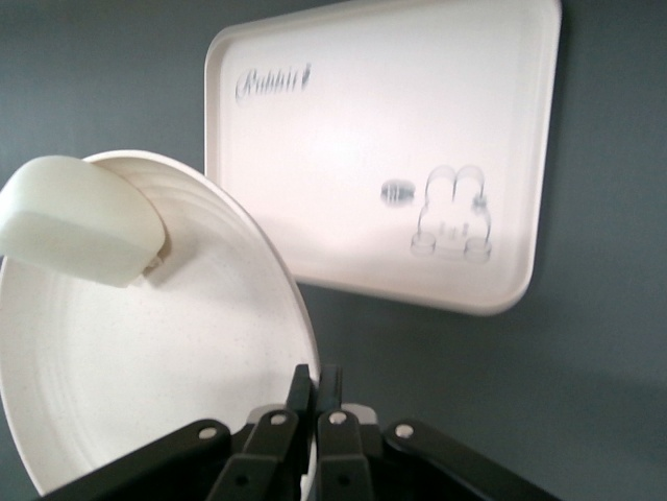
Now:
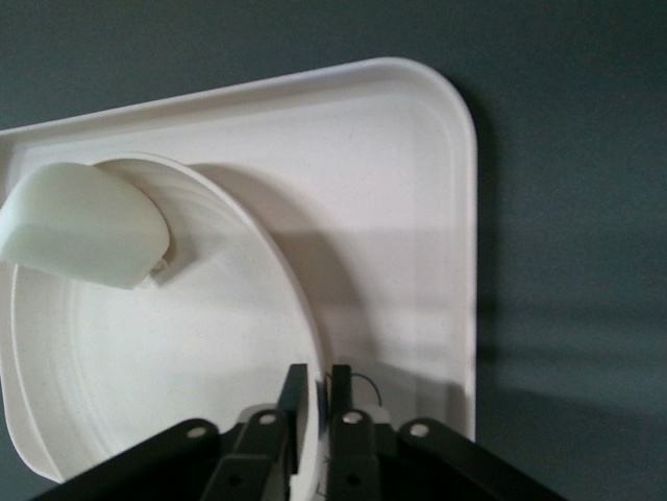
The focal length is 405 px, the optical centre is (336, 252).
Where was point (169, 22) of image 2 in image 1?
out of view
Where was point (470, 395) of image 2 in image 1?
[539, 162]
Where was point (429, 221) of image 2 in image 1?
[524, 63]
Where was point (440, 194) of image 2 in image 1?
[533, 46]
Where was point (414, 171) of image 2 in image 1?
[517, 35]
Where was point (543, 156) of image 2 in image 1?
[596, 20]
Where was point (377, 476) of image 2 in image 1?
on the gripper
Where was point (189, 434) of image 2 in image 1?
on the gripper
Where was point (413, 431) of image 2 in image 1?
on the gripper
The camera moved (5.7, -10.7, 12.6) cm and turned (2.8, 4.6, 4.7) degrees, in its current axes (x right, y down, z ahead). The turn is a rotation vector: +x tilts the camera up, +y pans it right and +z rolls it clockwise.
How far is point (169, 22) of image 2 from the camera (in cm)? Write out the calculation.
In image 1: out of view, so can't triangulate
Depth by eye ≈ 19.2 cm
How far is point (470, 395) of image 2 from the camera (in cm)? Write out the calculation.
In image 1: (539, 162)
Lens distortion: small
Corrected for the turn = (539, 162) rotated by (-2.8, -4.6, -4.7) degrees = (491, 171)
Shift in y = 171 − 395 = -224 px
Pixels from centre = 171 − 252 = -81 px
Depth = (focal length × move down − pixels from centre × move ahead) / shift = (405 × (-10.7) − (-81) × 12.6) / (-224) = (-4333.5 − (-1020.6)) / (-224) = -3312.9 / (-224) = 14.8 cm
